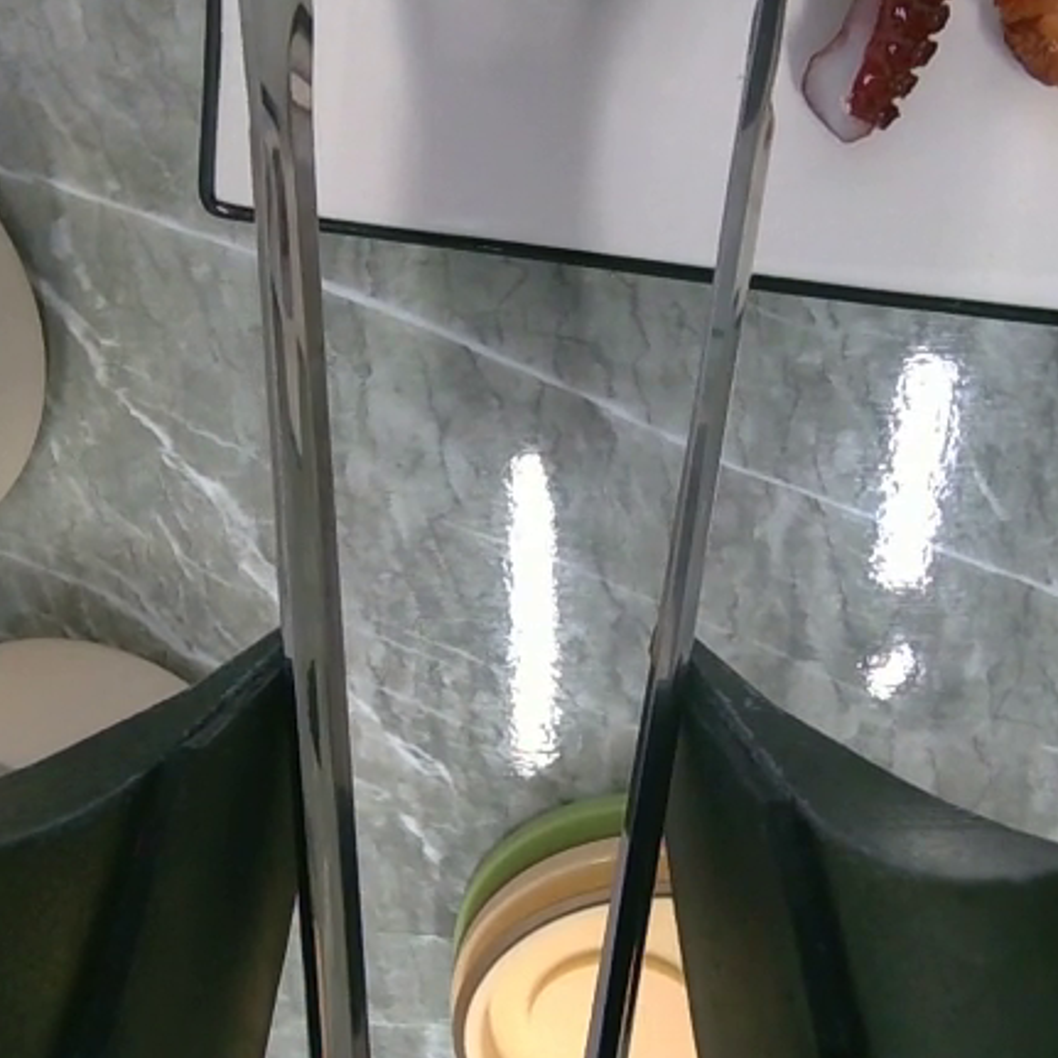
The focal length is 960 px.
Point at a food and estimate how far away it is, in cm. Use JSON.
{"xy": [862, 74], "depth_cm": 16.5}
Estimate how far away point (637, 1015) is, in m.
0.246
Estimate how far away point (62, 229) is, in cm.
22.0
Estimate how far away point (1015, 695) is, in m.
0.234
